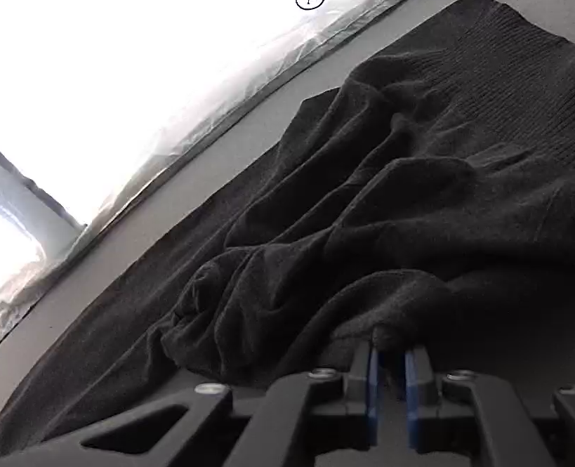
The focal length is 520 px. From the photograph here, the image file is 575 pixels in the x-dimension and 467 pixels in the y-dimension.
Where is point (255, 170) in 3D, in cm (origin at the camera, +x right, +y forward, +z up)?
(-2.5, 40.4, 4.8)

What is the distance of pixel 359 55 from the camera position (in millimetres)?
435

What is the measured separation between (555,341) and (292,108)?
33.2cm

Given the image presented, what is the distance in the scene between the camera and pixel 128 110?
514mm

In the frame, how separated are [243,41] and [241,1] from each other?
0.140 ft

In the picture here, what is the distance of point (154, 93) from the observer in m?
0.513

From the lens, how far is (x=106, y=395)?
34.2 cm

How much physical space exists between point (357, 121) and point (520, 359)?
0.158 m

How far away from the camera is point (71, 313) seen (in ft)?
1.685

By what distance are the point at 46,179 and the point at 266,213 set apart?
0.363m

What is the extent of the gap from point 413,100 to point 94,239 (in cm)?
42.7

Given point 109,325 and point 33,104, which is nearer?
point 109,325

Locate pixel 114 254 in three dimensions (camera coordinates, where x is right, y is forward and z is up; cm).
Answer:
(-17.9, 51.9, -2.2)

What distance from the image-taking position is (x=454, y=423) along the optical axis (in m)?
0.087

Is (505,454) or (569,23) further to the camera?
(569,23)

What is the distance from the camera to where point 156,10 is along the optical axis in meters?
0.460

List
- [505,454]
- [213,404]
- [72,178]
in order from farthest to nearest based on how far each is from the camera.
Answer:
[72,178], [213,404], [505,454]

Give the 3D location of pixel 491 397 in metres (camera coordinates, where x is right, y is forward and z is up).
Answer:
(0.035, 0.084, -0.029)

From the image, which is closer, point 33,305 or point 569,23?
point 569,23

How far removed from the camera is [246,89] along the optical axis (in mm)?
516

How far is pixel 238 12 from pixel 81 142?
0.685 feet

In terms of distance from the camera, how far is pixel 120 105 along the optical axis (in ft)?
1.668

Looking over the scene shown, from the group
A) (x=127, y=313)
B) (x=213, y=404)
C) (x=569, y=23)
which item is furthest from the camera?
(x=127, y=313)
